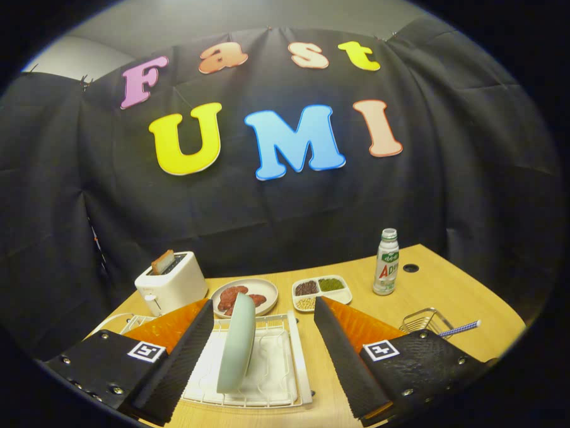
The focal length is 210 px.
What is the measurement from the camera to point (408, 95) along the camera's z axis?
2.421 feet

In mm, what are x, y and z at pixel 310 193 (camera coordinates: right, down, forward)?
(99, -91, 791)

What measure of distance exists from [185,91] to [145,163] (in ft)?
1.336

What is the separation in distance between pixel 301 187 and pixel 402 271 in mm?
503

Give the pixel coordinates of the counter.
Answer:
[445, 294]

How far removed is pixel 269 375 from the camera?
0.258 m

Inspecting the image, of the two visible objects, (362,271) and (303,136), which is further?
(303,136)

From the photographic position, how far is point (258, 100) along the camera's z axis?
0.726 m

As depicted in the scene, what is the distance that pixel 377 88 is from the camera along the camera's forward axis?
0.747 m

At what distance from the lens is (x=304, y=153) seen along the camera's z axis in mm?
770

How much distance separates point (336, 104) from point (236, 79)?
0.449 m

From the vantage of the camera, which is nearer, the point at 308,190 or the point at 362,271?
the point at 362,271

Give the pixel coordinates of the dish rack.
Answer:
[294,363]

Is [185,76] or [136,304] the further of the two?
[185,76]

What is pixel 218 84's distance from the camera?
69.6cm

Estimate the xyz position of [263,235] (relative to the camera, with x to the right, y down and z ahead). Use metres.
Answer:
(-0.084, 0.094, 0.798)

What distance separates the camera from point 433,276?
0.473m

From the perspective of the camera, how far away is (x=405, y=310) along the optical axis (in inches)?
14.97

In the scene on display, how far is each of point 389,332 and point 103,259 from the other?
1.122 metres
